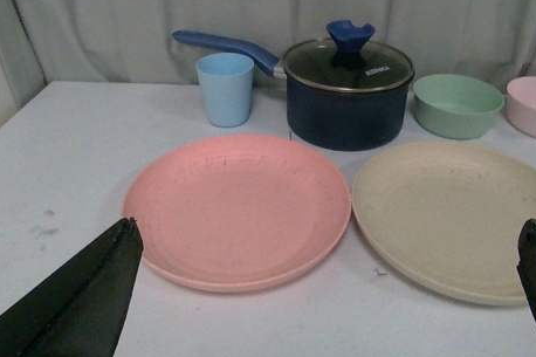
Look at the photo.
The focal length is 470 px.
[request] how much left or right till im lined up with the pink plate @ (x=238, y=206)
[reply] Left by 49 millimetres.
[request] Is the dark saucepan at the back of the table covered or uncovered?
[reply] The saucepan is covered with a lid.
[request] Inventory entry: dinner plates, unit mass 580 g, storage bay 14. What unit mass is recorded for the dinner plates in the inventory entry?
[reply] 580 g
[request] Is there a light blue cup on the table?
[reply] Yes, there is.
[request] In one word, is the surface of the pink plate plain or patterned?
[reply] Plain
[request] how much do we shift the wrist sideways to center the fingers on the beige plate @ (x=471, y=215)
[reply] Right by 191 millimetres.
